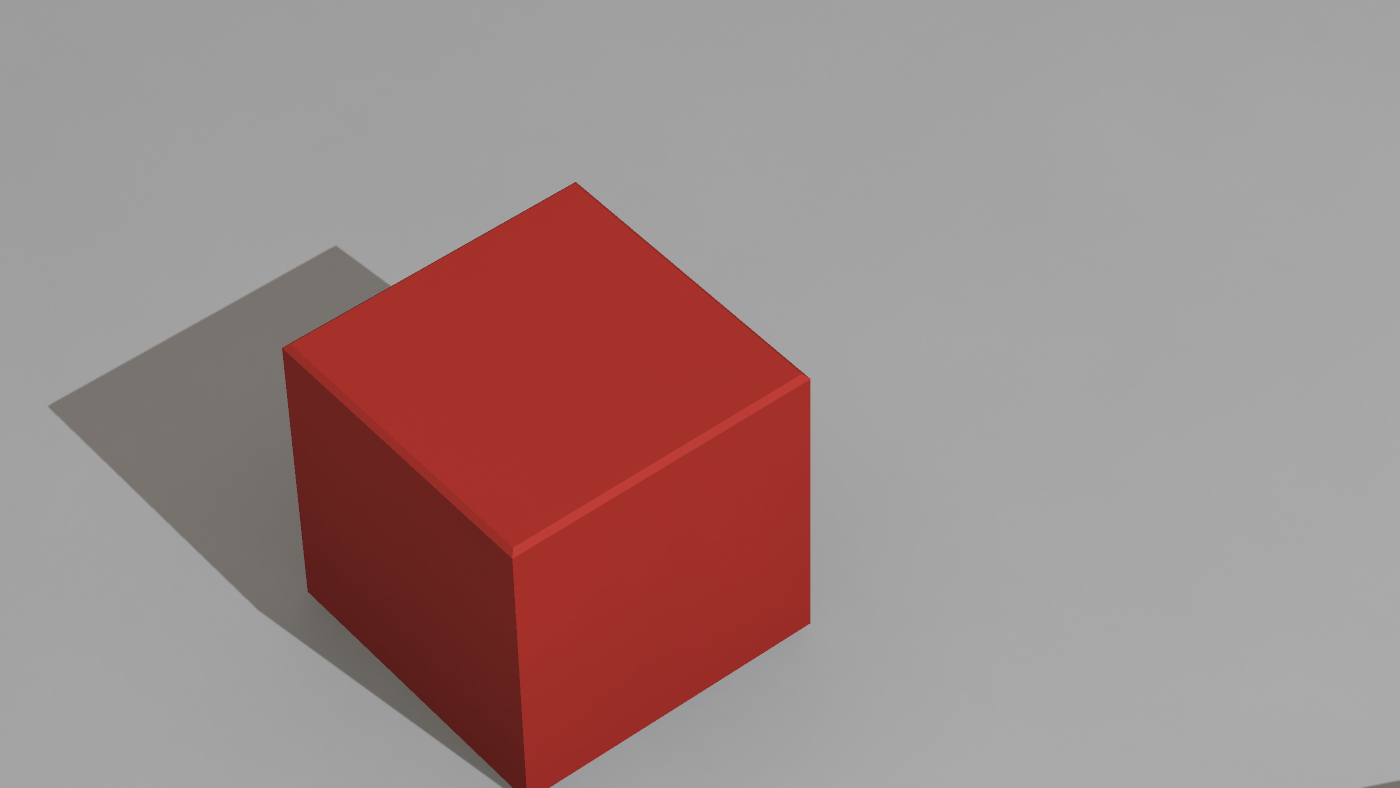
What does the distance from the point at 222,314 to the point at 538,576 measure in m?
0.118

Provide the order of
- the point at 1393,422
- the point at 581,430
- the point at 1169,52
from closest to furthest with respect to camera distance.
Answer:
the point at 581,430
the point at 1393,422
the point at 1169,52

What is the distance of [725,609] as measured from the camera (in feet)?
2.320

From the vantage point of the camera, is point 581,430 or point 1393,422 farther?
point 1393,422

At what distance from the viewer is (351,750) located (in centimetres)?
71.0

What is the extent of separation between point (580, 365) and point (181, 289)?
0.107 m

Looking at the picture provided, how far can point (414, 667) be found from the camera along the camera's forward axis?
711 millimetres

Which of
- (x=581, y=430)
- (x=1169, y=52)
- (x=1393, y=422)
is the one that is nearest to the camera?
(x=581, y=430)

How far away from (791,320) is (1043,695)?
3.29 inches

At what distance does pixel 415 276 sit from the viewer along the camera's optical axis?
2.305ft

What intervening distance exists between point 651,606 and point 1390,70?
0.594ft

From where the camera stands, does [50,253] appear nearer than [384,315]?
No

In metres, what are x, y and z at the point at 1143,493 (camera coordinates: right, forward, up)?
(0.065, 0.742, -0.015)

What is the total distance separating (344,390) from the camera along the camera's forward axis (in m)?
0.687

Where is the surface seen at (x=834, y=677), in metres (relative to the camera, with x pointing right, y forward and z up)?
(0.019, 0.718, -0.040)

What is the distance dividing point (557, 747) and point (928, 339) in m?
0.103

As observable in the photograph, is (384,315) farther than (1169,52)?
No

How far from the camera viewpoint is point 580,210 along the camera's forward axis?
28.01 inches

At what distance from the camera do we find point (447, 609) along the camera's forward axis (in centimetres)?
69.2

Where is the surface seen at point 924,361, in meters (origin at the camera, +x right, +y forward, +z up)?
(0.034, 0.762, 0.005)

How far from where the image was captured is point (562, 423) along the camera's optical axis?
2.238ft

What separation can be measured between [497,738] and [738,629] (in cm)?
3.9

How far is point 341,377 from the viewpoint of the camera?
68.9 cm
